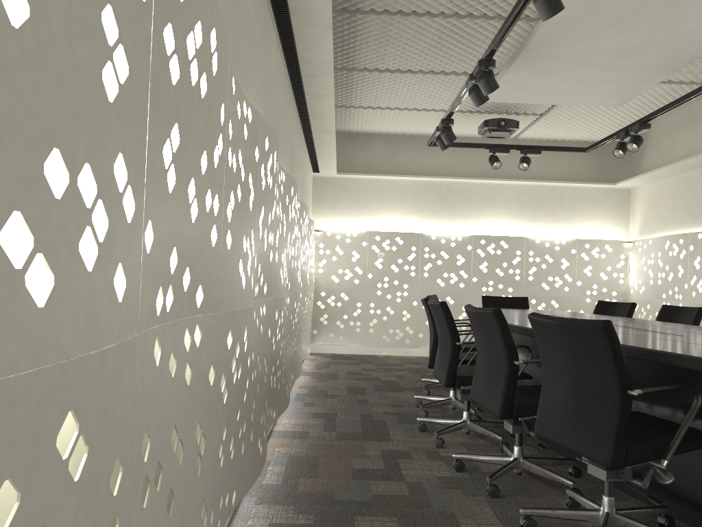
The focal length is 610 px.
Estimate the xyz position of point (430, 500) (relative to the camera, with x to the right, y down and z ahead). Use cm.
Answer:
(31, 92, 237)

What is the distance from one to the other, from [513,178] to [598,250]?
50.9 inches

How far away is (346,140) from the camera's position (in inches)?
277

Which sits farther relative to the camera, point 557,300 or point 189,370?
point 557,300

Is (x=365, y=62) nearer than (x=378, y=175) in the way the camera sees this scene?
Yes

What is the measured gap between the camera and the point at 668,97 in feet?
16.9

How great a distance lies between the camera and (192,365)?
1.30 meters

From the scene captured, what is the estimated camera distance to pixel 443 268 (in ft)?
22.6

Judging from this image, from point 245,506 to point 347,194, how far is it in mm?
5086

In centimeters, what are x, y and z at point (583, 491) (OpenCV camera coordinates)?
(97, 95, 254)

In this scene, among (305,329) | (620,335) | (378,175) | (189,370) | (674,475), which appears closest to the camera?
(189,370)

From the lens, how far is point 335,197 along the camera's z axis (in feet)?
23.0

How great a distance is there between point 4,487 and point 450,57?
4.28 meters

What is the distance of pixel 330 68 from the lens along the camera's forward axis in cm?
339

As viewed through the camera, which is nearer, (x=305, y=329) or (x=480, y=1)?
(x=480, y=1)

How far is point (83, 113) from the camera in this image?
2.20 feet

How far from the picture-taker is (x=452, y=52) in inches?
170

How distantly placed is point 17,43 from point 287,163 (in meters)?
3.31

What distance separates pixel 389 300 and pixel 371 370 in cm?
128

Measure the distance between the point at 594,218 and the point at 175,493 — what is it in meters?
6.78

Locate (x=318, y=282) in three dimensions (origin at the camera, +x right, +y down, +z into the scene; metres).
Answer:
(-0.37, 0.21, 6.85)

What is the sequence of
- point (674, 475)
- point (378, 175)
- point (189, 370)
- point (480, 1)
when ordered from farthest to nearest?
point (378, 175)
point (480, 1)
point (674, 475)
point (189, 370)

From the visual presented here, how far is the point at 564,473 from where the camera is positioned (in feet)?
9.13
